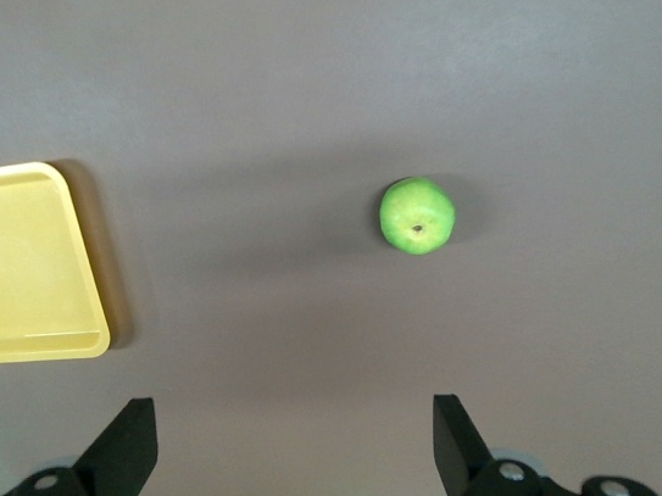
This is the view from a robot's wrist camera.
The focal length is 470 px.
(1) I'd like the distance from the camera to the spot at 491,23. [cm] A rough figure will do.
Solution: 46
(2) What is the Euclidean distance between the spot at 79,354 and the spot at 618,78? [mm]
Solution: 711
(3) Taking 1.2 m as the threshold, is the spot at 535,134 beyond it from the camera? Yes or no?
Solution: no
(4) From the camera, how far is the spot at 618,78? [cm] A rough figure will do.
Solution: 46
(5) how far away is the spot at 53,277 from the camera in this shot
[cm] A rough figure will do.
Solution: 63
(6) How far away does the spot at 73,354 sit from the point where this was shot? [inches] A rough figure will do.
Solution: 25
